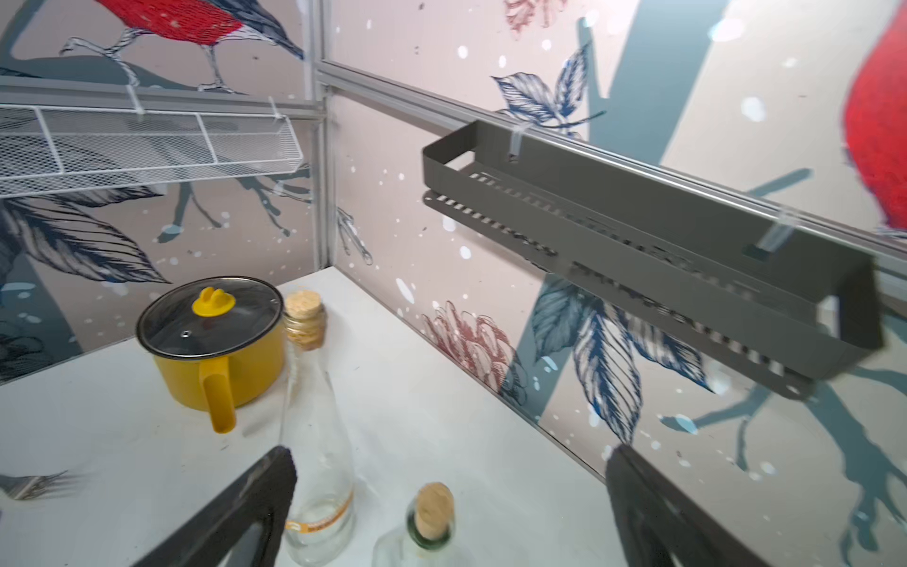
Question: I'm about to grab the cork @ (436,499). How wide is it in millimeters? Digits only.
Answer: 22

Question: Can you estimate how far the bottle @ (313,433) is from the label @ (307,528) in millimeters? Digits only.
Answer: 114

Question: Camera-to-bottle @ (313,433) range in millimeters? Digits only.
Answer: 256

